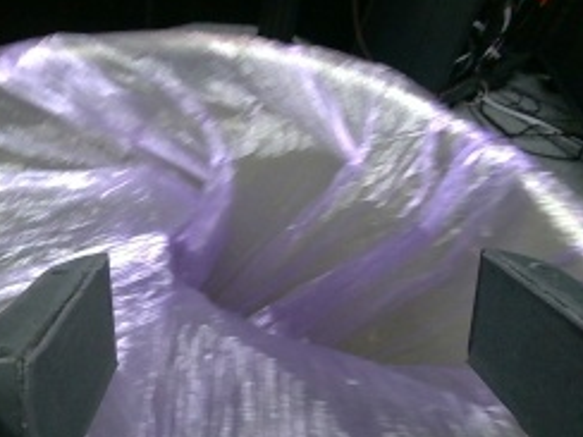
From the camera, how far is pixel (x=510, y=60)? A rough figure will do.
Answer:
Seen from the camera, pixel (x=510, y=60) lies at a depth of 1.9 metres.
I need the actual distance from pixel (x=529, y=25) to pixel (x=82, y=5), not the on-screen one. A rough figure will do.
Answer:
Between pixel (x=529, y=25) and pixel (x=82, y=5), the distance is 1.4 metres.
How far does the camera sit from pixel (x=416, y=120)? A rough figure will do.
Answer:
Along the camera's viewing axis, pixel (x=416, y=120) is 0.2 metres out.
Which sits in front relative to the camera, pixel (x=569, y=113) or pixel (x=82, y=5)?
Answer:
Of pixel (x=569, y=113) and pixel (x=82, y=5), nearest the camera position is pixel (x=82, y=5).
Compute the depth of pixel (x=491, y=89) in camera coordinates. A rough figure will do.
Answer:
Seen from the camera, pixel (x=491, y=89) lies at a depth of 1.9 metres.
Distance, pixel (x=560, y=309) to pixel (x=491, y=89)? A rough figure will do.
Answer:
A string stretched from pixel (x=560, y=309) to pixel (x=491, y=89) would measure 2.0 metres.
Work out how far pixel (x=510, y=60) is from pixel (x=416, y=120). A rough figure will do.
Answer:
Measured point to point, pixel (x=510, y=60) and pixel (x=416, y=120) are 1.9 metres apart.
